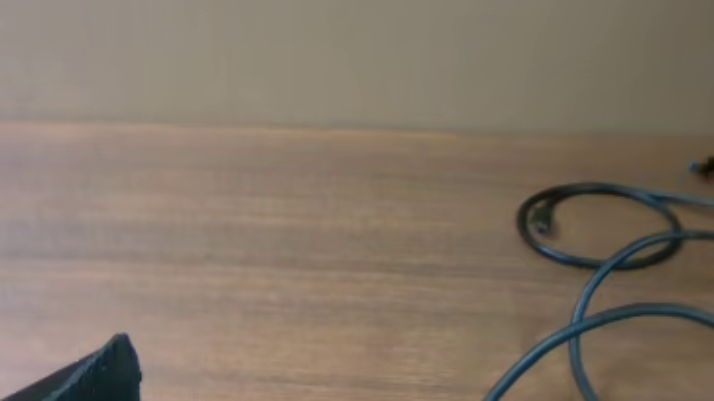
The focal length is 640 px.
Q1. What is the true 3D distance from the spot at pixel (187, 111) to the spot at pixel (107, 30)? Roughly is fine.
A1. 4in

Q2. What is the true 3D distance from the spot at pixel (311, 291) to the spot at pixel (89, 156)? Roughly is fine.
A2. 12in

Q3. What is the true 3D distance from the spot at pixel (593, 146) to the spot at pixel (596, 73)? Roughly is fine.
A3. 3in

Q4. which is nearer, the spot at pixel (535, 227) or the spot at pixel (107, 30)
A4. the spot at pixel (535, 227)

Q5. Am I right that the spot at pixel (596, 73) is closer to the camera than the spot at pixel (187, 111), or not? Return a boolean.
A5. true

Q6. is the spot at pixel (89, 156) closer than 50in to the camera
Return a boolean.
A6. true

